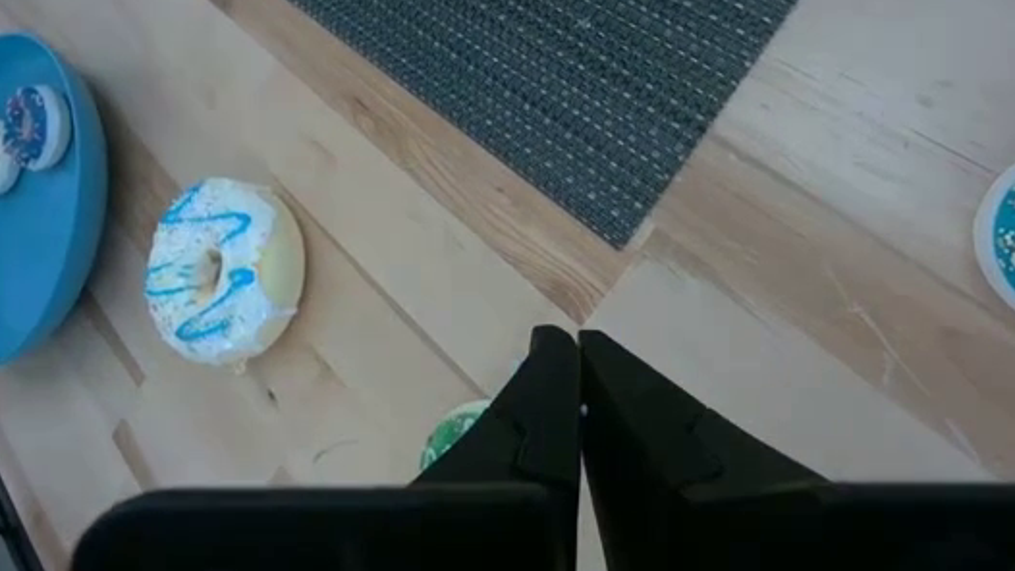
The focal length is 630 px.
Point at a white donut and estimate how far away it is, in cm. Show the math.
Position in the image: (224, 276)
Opposite edges: (208, 364), (242, 184)
Size in the image = √((242 − 208)² + (364 − 184)²) = 183 px
Physical size ≈ 7.8 cm
Depth = focal length × physical size ÷ size in the image = 630 × 7.8 ÷ 183 = 26.9 cm
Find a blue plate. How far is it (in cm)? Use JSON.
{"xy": [0, 249], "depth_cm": 39.5}
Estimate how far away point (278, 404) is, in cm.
28.1
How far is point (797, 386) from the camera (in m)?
0.18
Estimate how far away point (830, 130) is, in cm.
18.7
